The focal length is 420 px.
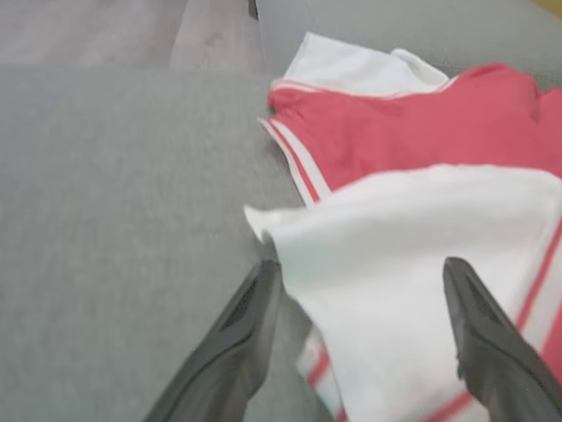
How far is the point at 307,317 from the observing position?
0.148 metres

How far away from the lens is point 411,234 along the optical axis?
0.149 m

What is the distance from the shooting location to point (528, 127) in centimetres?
22.4

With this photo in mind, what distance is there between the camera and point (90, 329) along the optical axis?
0.141 meters

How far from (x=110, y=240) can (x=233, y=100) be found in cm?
13.7

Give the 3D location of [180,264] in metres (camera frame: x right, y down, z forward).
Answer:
(-0.036, 0.020, 0.162)

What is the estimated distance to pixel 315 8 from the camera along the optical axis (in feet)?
2.056

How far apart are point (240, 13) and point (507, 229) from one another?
1.759 m

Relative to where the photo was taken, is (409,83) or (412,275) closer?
(412,275)

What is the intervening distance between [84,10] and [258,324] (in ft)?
5.728

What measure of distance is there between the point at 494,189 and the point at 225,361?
13.1 cm

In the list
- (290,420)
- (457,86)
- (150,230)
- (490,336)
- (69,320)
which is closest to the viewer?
(490,336)

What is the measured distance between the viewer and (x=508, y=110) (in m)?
0.236

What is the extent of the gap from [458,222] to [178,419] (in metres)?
0.123

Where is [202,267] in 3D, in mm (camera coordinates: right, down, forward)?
(-28, 21, 162)

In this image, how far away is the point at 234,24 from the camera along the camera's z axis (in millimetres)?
1606

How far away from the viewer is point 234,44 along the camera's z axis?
1.442 meters

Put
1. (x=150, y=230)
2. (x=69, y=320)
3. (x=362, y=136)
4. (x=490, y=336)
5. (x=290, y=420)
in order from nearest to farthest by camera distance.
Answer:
(x=490, y=336), (x=290, y=420), (x=69, y=320), (x=150, y=230), (x=362, y=136)

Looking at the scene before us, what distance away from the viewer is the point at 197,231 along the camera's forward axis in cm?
17.6

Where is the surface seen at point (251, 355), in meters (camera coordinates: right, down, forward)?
(-0.005, 0.028, 0.080)

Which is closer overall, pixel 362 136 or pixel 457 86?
pixel 362 136

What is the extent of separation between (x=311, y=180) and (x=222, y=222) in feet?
0.150
